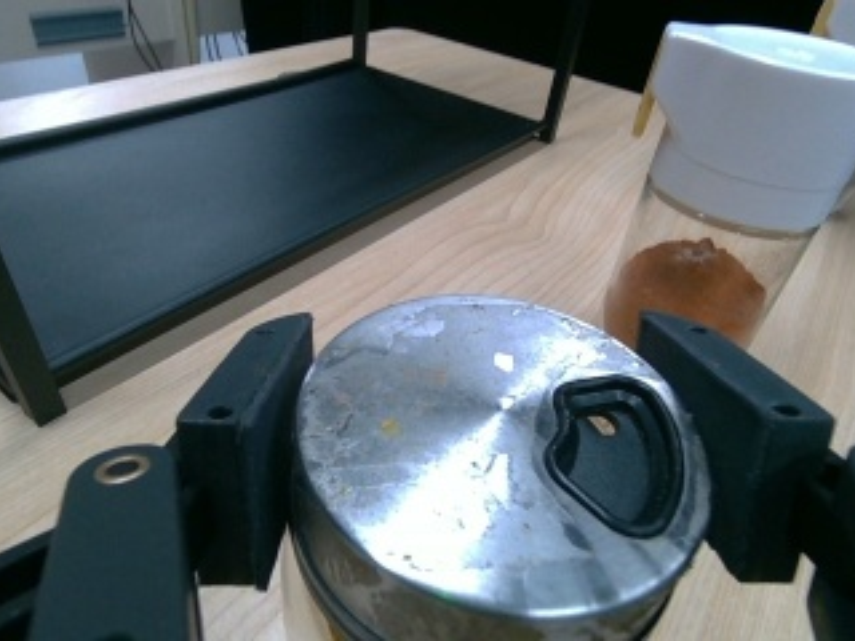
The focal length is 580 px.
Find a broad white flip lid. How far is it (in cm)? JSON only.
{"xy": [773, 97], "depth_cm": 20.9}
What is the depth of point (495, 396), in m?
0.08
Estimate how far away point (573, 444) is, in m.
0.08
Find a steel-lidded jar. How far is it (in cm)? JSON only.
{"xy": [503, 514], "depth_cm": 6.9}
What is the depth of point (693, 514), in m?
0.07
